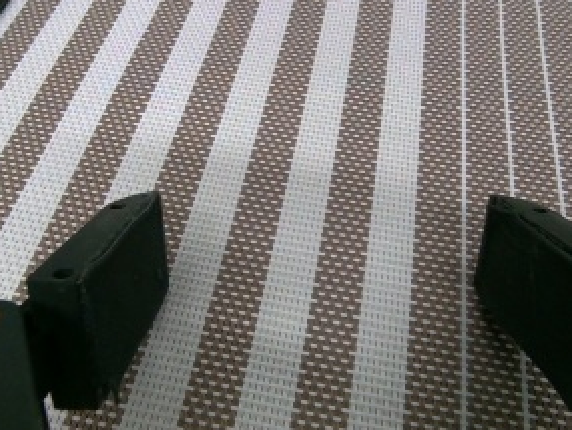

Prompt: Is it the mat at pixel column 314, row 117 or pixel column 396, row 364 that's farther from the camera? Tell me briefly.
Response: the mat at pixel column 314, row 117

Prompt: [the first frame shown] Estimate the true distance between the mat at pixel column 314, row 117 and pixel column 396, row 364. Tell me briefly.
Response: 7.0 cm or so.

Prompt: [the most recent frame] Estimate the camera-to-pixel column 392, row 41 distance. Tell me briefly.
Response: About 14.1 cm from the camera.

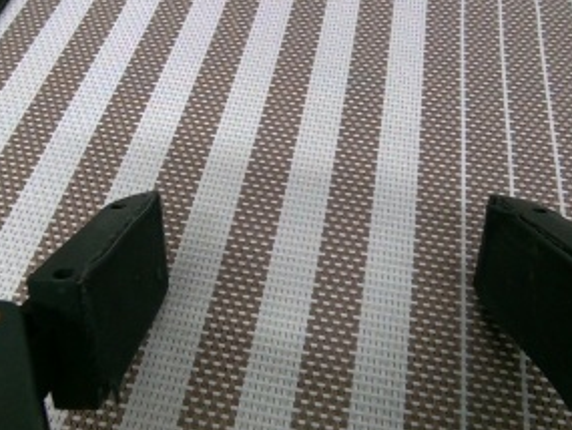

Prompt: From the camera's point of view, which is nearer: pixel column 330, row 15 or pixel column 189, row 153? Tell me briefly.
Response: Pixel column 189, row 153 is closer.

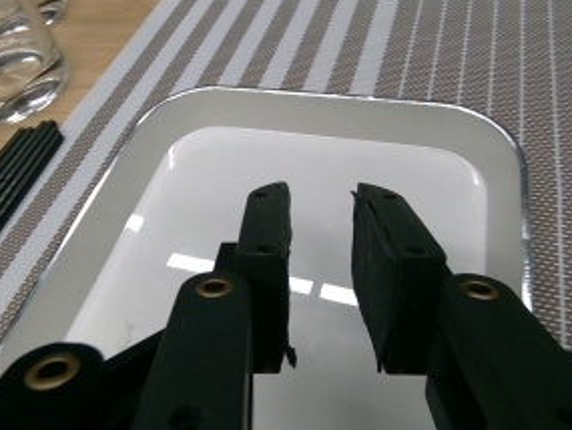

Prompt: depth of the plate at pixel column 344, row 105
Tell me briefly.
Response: Estimated at 17.6 cm.

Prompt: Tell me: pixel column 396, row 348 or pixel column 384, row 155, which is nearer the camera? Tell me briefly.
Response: Pixel column 396, row 348 is in front.

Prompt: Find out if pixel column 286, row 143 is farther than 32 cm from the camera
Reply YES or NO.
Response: NO

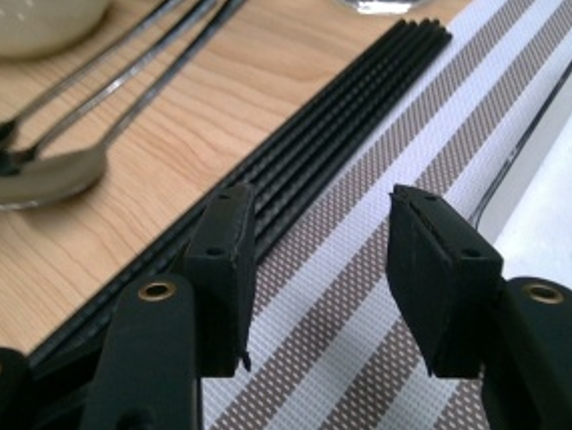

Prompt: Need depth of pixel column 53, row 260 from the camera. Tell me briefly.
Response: 15.6 cm from the camera.

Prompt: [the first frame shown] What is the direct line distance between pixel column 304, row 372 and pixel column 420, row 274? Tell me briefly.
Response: ~3.6 cm

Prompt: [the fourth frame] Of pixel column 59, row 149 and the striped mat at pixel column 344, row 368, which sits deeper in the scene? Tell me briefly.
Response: Pixel column 59, row 149 is more distant.

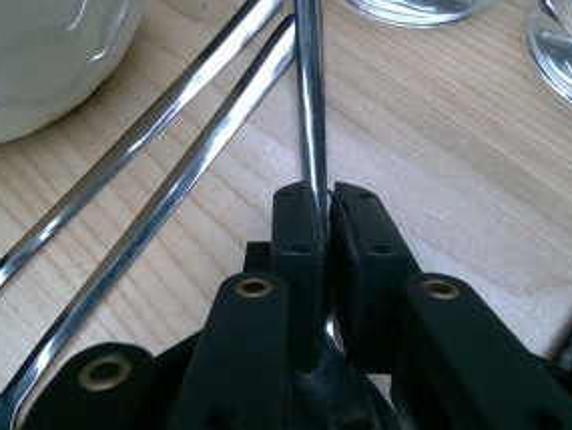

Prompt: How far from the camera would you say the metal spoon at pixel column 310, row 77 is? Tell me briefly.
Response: About 13.2 cm.

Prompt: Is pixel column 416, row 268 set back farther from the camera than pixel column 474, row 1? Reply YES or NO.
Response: NO

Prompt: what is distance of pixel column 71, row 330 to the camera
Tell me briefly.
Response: Approximately 10.6 cm.

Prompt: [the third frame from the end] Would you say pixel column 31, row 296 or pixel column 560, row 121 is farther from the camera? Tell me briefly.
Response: Pixel column 560, row 121 lies farther out.

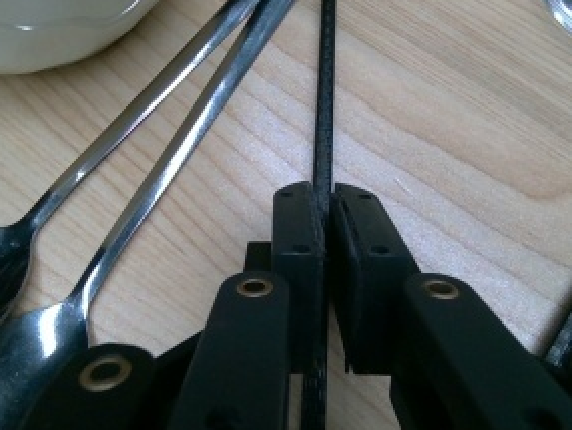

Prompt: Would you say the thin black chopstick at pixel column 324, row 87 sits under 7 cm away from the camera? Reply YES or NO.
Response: NO

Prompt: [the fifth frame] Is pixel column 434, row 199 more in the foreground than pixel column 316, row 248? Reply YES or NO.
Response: NO

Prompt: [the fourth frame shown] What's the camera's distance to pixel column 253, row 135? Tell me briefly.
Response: That's 18.2 cm.

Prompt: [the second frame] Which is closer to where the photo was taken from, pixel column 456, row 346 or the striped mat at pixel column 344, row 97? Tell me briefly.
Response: Going with pixel column 456, row 346.

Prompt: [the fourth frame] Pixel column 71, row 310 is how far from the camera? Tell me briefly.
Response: Pixel column 71, row 310 sits about 14.4 cm away.

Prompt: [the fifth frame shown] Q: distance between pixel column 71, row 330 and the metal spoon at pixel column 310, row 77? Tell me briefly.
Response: That's roughly 9.5 cm.

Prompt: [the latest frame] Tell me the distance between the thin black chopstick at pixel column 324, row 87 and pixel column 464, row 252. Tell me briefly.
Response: I get 6.2 cm.

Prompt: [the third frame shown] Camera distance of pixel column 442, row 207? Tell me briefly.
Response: It's 15.9 cm away.

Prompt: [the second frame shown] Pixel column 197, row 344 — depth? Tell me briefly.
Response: Around 9.7 cm.

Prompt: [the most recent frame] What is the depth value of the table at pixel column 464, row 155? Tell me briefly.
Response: 12.3 cm or so.

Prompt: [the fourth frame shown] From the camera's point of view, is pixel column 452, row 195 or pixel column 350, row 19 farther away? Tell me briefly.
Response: It's pixel column 350, row 19.

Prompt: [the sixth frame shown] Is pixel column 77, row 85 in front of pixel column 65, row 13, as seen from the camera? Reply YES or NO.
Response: NO

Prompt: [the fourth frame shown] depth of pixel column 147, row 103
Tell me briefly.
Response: Its depth is about 20.1 cm.

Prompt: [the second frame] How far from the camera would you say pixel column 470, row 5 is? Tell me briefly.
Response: About 14.9 cm.

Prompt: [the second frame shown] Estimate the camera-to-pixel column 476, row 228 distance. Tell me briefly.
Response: It's roughly 11.1 cm from the lens.

